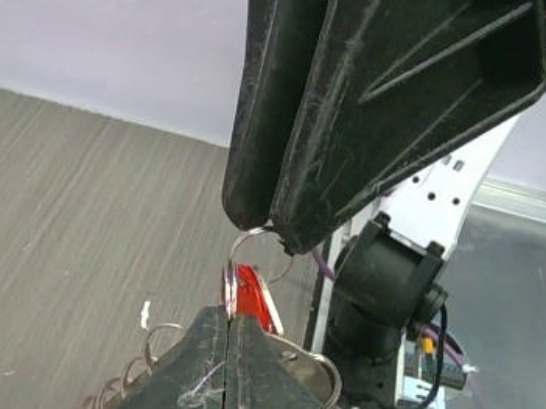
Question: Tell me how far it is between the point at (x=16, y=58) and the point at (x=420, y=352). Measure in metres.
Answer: Around 0.628 m

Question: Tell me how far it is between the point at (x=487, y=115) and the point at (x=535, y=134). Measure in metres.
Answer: Around 0.649 m

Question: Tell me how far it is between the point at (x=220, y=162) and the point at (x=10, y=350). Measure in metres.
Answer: Around 0.338 m

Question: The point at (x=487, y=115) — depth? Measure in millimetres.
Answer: Around 160 mm

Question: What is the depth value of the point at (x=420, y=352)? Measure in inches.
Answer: Around 23.1 in

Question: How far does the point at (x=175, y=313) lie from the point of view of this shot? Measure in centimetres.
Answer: Around 56.8 cm

